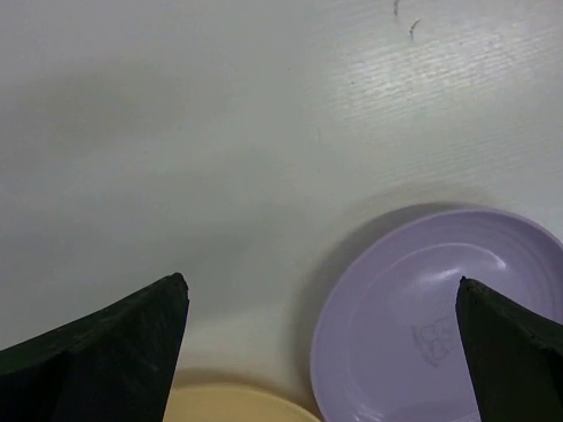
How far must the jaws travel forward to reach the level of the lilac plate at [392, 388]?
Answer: Estimated 1.6 inches.
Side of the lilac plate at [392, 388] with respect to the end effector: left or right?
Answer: Right!
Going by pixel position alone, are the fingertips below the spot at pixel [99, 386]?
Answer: No.
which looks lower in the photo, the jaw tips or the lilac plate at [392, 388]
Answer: The lilac plate at [392, 388] is lower in the photo.
